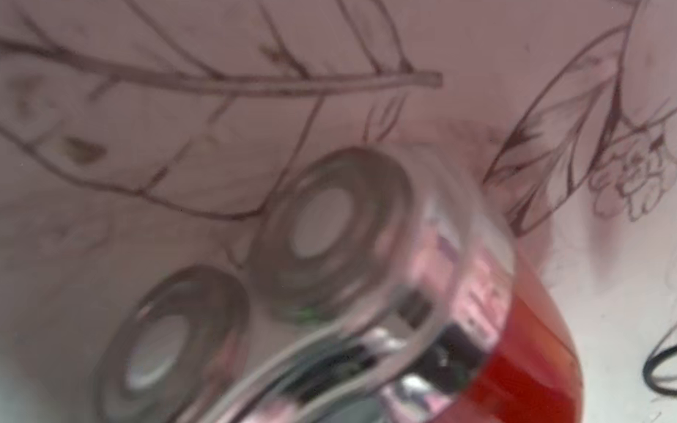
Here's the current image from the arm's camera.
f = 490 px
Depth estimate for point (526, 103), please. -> 75 millimetres.
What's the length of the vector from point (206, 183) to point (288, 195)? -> 10 millimetres.
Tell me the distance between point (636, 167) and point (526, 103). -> 34 millimetres.
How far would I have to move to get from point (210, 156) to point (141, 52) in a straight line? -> 14 millimetres.
